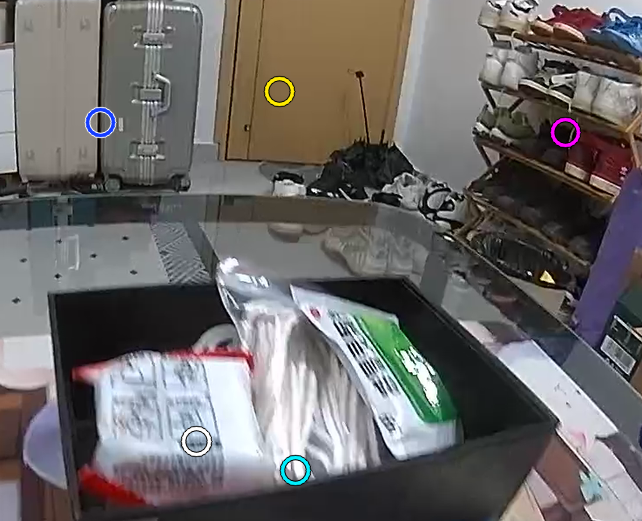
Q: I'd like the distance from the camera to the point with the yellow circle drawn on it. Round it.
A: 8 feet
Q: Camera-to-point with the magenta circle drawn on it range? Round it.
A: 6 feet
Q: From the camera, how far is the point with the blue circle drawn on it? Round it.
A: 6 feet
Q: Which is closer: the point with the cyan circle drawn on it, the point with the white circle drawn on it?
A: the point with the white circle drawn on it
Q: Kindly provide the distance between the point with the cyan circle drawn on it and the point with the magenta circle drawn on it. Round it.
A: 6 feet
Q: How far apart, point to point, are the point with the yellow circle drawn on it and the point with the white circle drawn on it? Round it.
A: 8 feet
